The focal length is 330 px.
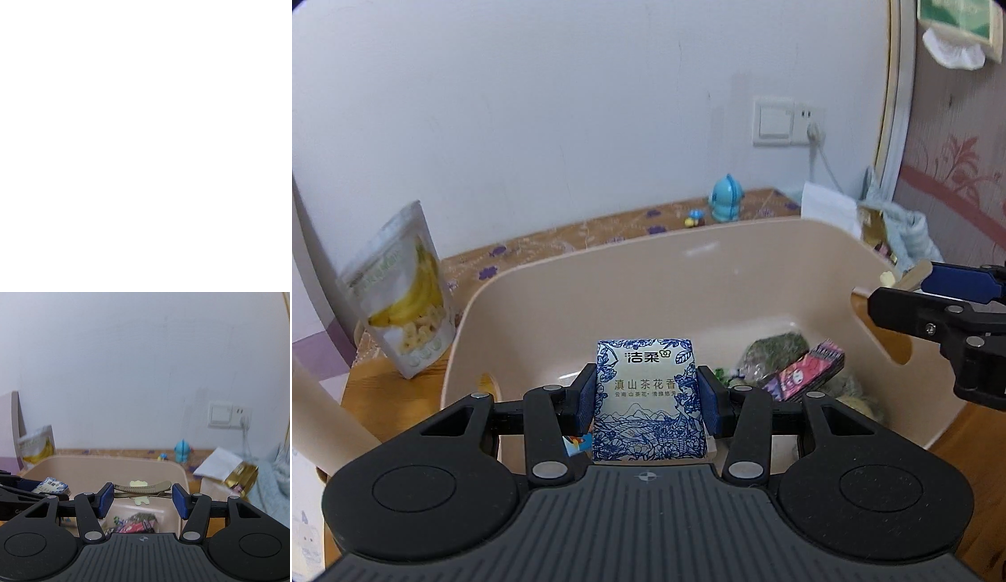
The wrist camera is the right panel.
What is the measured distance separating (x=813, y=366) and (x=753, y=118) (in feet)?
1.494

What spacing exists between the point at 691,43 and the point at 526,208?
0.361 meters

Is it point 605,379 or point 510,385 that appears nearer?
point 605,379

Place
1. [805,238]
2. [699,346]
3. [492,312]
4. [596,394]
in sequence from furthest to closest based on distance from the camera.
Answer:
[699,346], [805,238], [492,312], [596,394]

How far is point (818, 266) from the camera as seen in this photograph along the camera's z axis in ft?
0.894

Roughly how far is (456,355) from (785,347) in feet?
0.814

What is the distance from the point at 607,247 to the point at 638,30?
1.177 ft

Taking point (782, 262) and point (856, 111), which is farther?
point (856, 111)

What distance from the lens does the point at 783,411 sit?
9.3 centimetres

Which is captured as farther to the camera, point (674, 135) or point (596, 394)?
point (674, 135)

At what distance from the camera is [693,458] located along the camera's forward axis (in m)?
0.116

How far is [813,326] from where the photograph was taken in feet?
0.985

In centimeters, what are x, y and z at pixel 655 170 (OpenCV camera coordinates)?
(1.0, -19.8, 51.1)

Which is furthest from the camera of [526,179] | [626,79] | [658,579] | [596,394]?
[526,179]

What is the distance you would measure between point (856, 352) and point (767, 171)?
437mm

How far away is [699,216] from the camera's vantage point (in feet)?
1.517

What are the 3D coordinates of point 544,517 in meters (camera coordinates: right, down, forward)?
(-0.018, 0.039, 0.046)

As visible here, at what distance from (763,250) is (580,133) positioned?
325 mm

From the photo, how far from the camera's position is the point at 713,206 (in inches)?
19.31

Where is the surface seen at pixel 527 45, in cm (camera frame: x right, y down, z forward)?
(-16.1, -32.8, 33.0)

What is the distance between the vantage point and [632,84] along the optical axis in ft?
1.357

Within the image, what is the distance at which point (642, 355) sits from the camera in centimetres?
14.5

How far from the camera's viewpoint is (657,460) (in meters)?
0.116
